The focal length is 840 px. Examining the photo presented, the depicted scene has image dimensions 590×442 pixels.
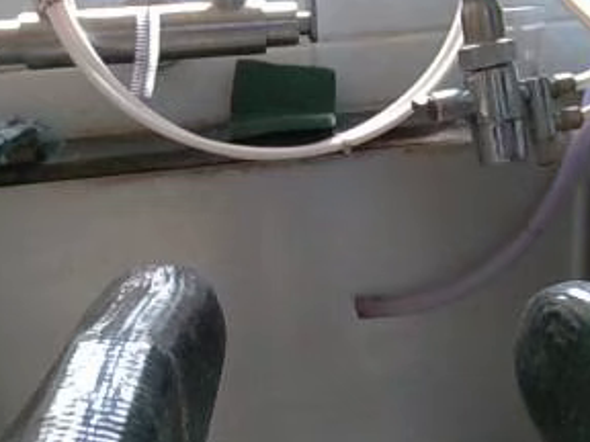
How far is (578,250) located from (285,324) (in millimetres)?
183

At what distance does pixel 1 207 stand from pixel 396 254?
0.229 metres

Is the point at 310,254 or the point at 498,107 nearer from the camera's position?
the point at 498,107

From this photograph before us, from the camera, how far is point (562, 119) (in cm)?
36.0

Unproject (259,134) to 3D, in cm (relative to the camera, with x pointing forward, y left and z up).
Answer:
(46.6, 2.0, 4.9)

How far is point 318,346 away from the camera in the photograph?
19.91 inches

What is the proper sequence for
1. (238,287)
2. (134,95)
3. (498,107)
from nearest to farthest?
(498,107), (134,95), (238,287)

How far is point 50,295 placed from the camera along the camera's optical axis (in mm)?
486

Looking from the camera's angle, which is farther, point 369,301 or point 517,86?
point 369,301

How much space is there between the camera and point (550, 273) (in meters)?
0.497

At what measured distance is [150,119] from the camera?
0.442 metres

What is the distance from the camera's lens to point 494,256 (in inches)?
19.38

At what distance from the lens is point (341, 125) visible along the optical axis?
0.482m

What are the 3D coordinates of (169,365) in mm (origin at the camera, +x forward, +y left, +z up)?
(74, 11, -13)

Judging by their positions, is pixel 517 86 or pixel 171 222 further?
pixel 171 222

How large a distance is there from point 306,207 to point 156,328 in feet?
1.318

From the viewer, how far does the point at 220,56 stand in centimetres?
47.1

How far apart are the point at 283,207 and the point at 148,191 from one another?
0.254 ft

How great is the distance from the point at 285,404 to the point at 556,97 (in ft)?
0.852

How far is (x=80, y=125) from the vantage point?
499 mm

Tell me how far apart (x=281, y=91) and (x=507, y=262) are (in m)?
0.172

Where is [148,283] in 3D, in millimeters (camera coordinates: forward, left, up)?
(89, 16, -7)

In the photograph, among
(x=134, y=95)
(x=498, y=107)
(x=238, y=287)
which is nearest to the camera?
(x=498, y=107)
